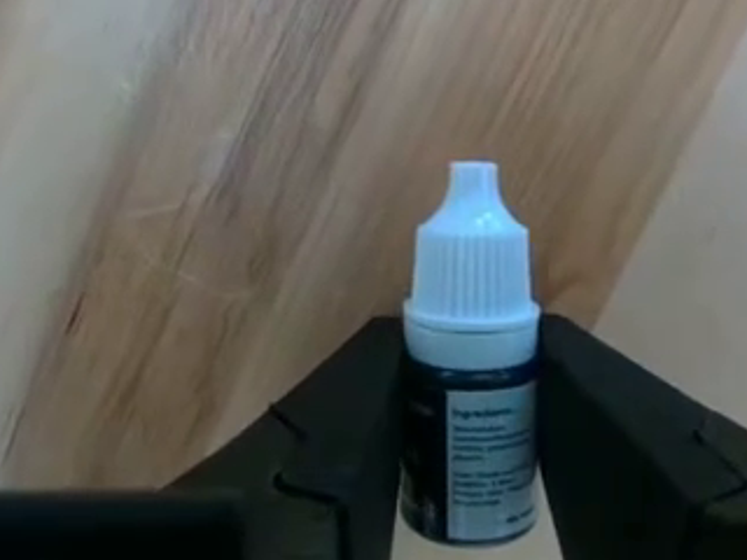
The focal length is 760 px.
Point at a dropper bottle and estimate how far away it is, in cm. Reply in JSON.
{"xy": [470, 306], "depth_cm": 9.0}
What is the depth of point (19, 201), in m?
0.10
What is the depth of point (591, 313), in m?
0.11
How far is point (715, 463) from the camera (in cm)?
6.4
